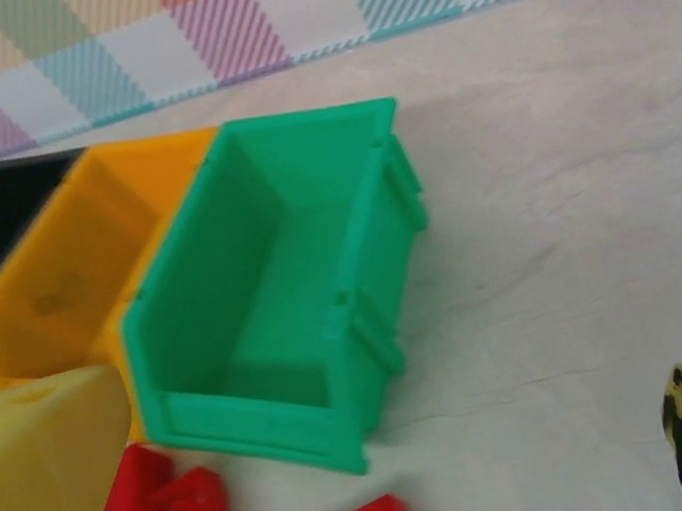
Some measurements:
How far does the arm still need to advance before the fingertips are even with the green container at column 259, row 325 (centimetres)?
19.5 cm
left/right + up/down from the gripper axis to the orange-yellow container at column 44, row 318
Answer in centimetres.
Left: 22.5 cm; down: 15.7 cm
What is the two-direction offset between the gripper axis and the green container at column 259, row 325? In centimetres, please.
Left: 8.1 cm; down: 15.1 cm
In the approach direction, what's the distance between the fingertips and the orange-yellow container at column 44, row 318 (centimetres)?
20.7 cm
